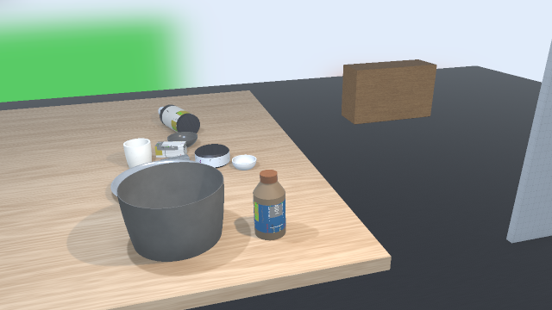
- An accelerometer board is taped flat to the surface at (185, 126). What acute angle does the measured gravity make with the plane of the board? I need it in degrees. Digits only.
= 0
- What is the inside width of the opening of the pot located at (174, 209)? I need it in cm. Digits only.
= 17.3
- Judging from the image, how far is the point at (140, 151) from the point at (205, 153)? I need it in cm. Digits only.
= 15.4
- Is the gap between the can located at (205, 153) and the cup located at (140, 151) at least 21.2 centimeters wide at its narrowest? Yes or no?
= No.
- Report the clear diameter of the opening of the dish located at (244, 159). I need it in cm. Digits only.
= 5.5
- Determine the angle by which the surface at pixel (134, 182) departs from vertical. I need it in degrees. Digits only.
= 3
